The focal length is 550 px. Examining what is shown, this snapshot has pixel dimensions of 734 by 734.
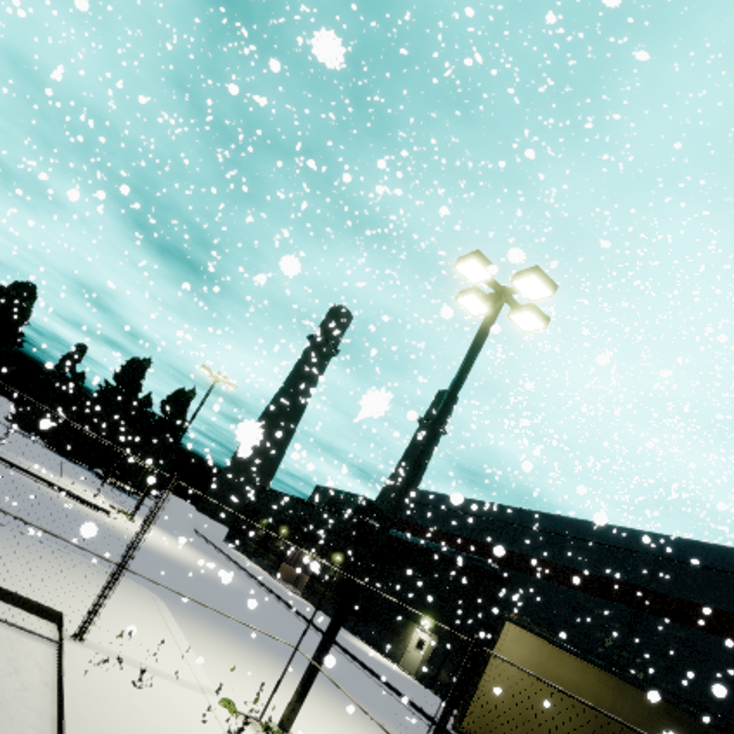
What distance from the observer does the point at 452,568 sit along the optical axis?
3257cm

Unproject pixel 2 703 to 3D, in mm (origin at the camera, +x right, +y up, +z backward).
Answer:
(-3979, -3680, -5370)

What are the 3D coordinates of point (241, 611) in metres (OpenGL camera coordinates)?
(-5.02, -9.83, -20.72)

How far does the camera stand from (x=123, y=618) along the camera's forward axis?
10306mm

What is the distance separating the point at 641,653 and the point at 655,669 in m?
0.80

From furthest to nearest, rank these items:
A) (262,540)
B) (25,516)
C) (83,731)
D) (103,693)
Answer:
(262,540), (25,516), (103,693), (83,731)

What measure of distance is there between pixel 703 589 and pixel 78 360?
190 ft

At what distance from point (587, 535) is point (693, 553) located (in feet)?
16.1

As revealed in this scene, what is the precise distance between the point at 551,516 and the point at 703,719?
19085mm

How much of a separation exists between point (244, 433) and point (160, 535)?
32693 mm

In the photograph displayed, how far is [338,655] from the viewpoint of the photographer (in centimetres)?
2346

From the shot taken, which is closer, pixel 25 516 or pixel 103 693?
pixel 103 693

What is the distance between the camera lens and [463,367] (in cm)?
1184

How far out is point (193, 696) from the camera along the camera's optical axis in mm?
8191

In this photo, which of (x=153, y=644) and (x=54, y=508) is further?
(x=54, y=508)

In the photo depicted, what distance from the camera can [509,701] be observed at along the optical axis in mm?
11353

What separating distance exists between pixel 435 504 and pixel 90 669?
31.7 meters

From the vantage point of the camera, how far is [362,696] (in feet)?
56.4

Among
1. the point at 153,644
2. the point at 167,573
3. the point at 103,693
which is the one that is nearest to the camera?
the point at 103,693

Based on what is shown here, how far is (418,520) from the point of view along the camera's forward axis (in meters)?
38.0

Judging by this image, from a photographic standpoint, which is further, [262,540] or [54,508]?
[262,540]

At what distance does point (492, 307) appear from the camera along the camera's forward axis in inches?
489

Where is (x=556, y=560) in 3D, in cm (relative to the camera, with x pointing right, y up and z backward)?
(945, -987, -2756)
